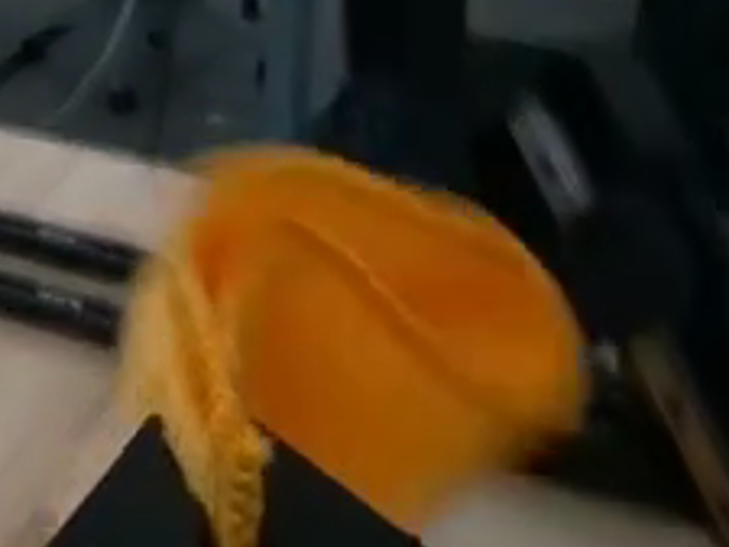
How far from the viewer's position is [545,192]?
0.25 m

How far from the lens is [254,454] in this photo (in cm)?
9.1

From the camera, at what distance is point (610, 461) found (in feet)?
1.82

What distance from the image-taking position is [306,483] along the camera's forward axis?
0.286 ft

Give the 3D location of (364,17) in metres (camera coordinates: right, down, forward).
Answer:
(-0.002, -0.104, 0.438)

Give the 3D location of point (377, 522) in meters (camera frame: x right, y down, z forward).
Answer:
(0.001, 0.019, 0.081)

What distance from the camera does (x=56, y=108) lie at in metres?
2.44

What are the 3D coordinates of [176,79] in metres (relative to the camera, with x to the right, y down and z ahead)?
(-0.467, -0.485, 2.590)

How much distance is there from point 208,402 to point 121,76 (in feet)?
8.56

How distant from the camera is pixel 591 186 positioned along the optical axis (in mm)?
244

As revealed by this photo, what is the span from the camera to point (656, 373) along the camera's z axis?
251 millimetres

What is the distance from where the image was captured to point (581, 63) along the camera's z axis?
0.806 ft

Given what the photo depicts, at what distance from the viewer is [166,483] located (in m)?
0.08
